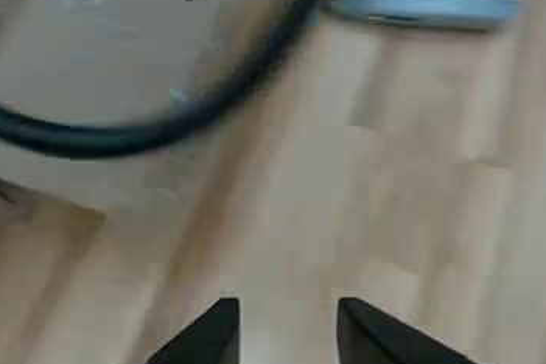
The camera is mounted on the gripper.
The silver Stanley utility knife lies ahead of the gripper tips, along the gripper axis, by 38 cm.
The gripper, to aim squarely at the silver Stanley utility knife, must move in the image up.
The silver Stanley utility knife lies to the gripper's right.
